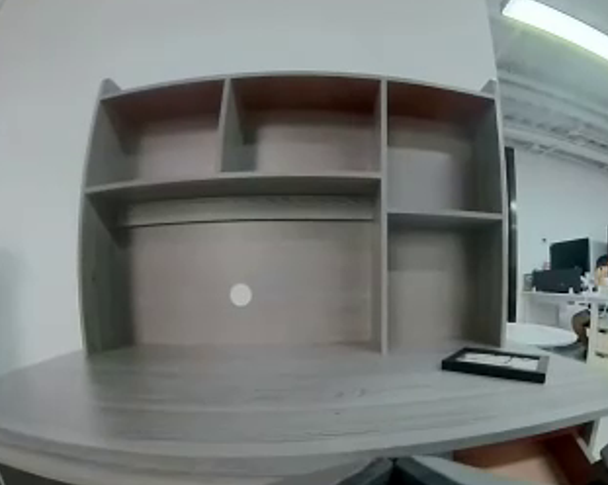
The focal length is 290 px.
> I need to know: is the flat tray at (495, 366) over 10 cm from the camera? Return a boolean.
true
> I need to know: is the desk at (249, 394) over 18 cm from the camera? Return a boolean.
true
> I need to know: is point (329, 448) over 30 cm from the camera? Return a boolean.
false
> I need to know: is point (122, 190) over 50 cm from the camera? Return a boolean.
true
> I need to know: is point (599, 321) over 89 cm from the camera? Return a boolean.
true
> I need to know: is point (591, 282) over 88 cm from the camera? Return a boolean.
true
